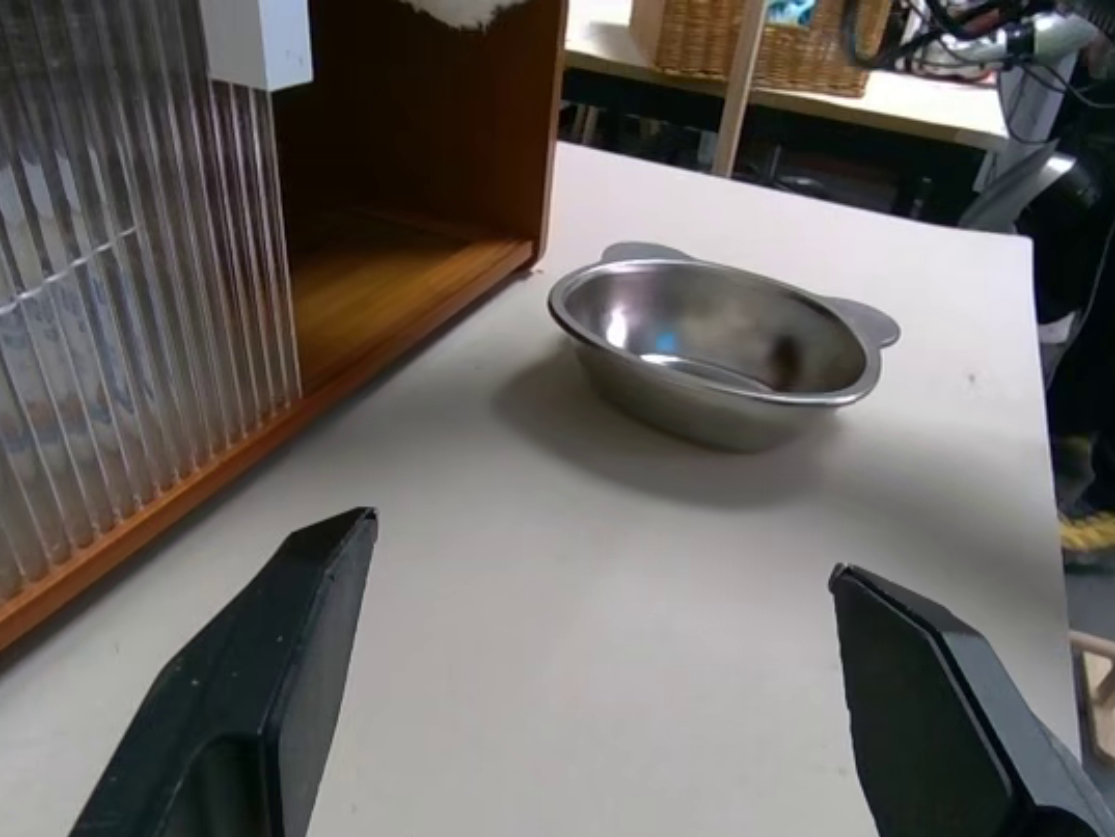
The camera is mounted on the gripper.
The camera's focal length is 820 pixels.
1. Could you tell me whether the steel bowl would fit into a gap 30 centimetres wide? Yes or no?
yes
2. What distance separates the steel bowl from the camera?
41.4 centimetres
